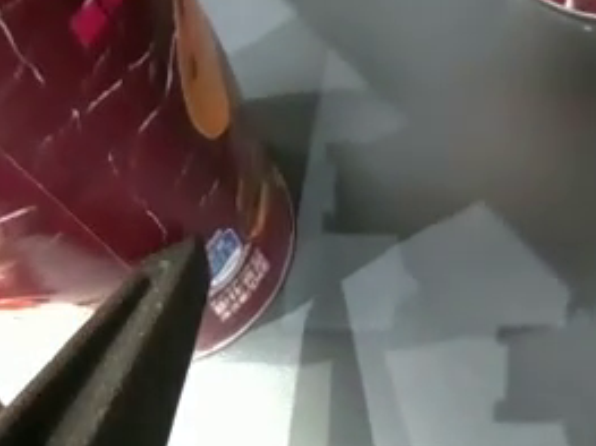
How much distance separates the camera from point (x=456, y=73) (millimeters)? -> 217 millimeters
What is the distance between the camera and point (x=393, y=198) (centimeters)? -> 20.3 centimeters
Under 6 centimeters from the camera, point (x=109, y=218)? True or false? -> false
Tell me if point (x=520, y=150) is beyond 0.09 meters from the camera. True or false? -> true
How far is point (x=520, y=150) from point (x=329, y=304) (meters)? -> 0.070 meters
